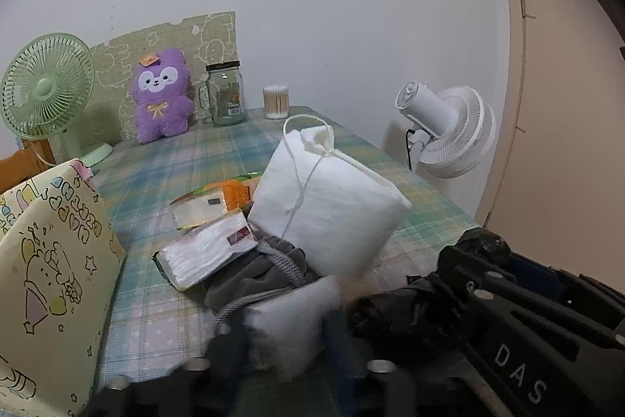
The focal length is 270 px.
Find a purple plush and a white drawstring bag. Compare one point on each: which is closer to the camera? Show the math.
Purple plush: at (159, 87), depth ≈ 43.8 cm
White drawstring bag: at (317, 199), depth ≈ 13.4 cm
Comparison: 13.4 < 43.8
Closer to the camera: white drawstring bag
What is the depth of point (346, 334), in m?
0.095
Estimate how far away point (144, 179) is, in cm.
33.4
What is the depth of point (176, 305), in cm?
16.6
